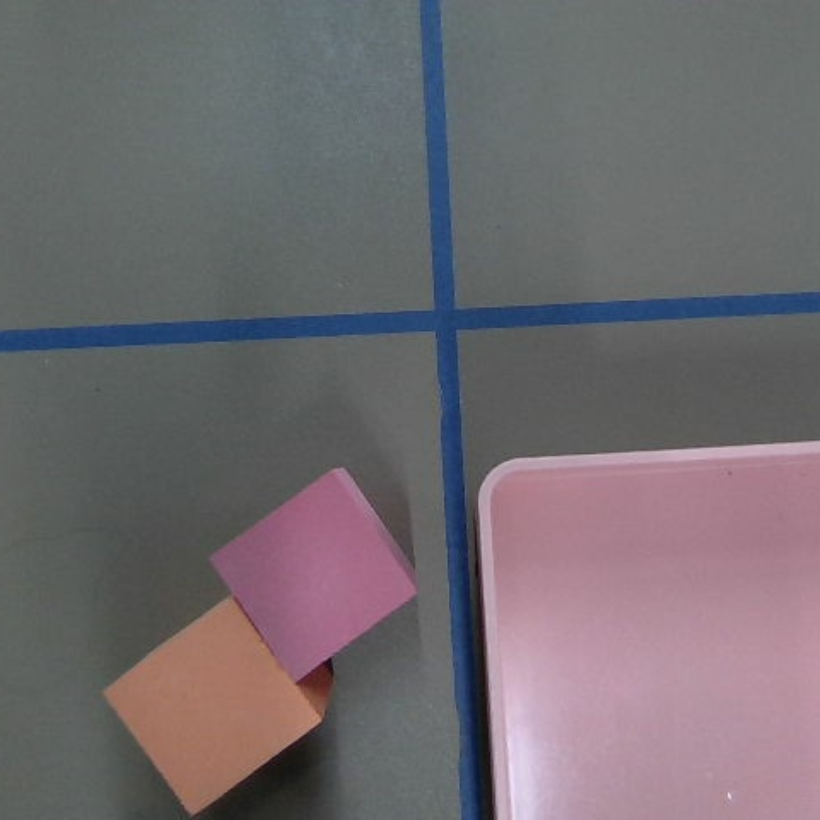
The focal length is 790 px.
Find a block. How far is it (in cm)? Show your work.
Position in the image: (318, 571)
Edges: (251, 619), (383, 526)
Apparent size = √((383 − 251)² + (619 − 526)²) = 161 px
Actual size ≈ 6.0 cm
Depth = focal length × actual size ÷ apparent size = 790 × 6.0 ÷ 161 = 29.4 cm
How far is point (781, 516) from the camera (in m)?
0.368
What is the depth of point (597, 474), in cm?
36.1
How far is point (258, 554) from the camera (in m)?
0.295
